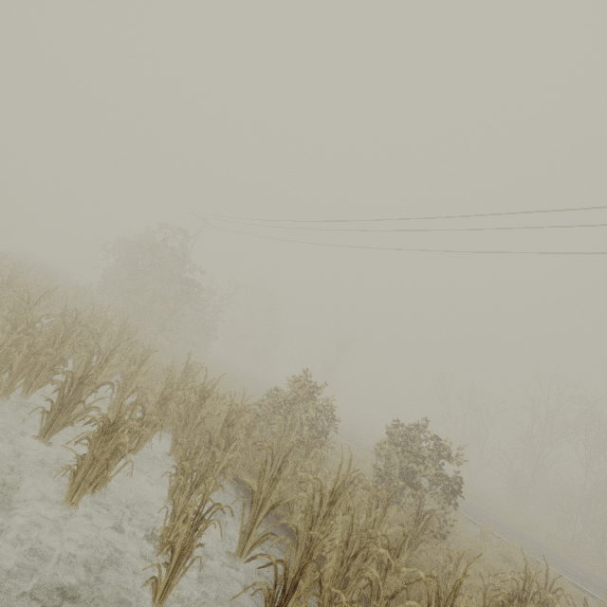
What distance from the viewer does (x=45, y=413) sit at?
5215 millimetres

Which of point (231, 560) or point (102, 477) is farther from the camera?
point (231, 560)

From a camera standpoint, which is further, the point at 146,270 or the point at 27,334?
the point at 146,270

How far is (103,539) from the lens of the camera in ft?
12.6

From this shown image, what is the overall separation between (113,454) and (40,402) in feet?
11.5

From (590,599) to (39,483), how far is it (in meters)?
16.9

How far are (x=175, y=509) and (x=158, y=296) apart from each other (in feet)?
54.9

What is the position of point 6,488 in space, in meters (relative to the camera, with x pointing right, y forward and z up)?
(-3.83, 3.91, -2.39)

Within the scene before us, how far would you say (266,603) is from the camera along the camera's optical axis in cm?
259

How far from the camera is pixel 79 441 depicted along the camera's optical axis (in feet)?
13.0

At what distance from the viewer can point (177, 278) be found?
741 inches

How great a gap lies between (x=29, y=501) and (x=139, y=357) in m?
3.14

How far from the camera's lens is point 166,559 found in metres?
4.00

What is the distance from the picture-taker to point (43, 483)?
14.1 ft

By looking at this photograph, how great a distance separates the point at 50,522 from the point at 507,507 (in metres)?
31.0

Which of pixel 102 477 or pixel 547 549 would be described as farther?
pixel 547 549

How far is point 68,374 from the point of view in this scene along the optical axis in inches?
211

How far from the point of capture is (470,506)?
16188 millimetres

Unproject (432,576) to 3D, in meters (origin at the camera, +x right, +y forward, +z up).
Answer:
(1.21, 2.86, -2.57)

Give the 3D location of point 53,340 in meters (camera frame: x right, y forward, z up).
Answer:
(-5.46, 6.63, -0.80)

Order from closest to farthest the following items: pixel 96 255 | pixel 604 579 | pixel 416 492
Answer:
1. pixel 416 492
2. pixel 604 579
3. pixel 96 255

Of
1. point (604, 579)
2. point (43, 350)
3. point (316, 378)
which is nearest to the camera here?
point (43, 350)
